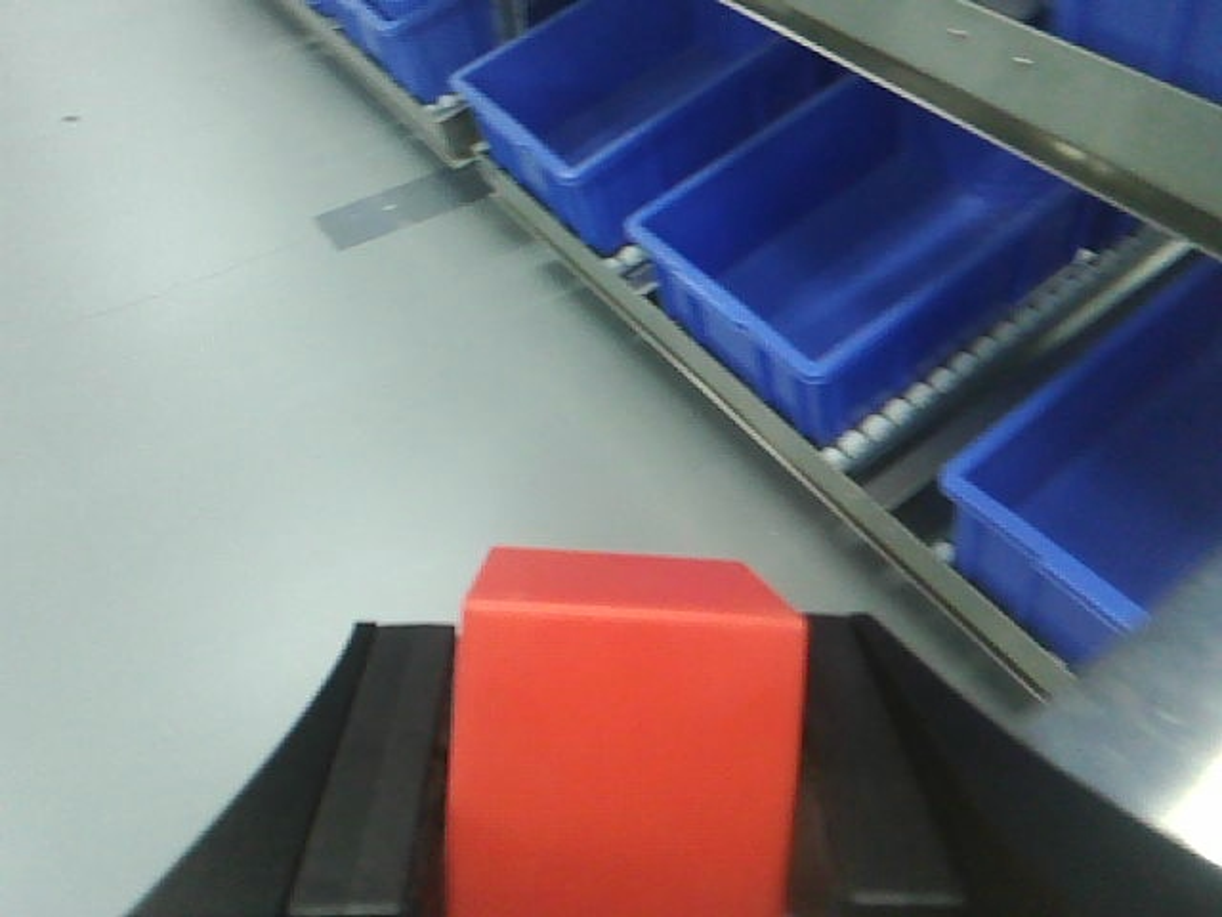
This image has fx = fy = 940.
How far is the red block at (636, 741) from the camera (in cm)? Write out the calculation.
True span ~ 3.5 cm
Opposite edges: (452, 730), (799, 751)
Apparent span = sqrt((799 - 452)**2 + (751 - 730)**2) = 348 px
Depth = focal length * true span / apparent span = 940 * 3.5 / 348 = 9.5 cm
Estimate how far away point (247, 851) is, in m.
0.075
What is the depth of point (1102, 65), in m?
0.564
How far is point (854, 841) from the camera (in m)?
0.082
